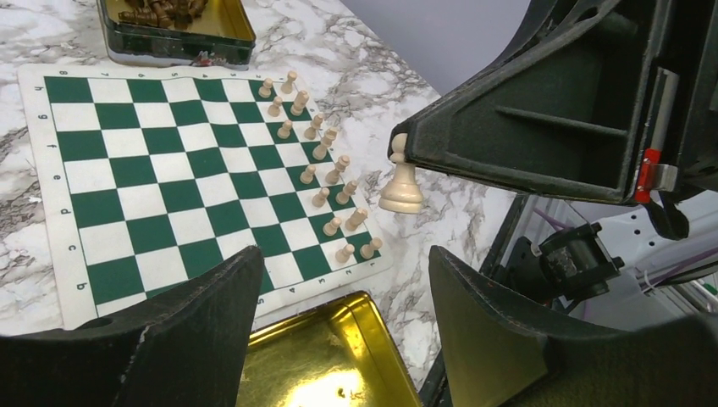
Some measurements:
In the approach direction, what's the distance between the fingertips and the board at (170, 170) (metres)? Roughly is fine. Return JSON.
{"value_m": 0.21}

What side-to-side motion aligns the claw with the board (metres)? Roughly is fine. Return JSON. Use signs: + is right.
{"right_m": -0.20}

How much does the wrist need to advance for the fingertips to be even with the small pale pawn at (345, 252) (metres)? Roughly is fine. Return JSON.
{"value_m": 0.15}

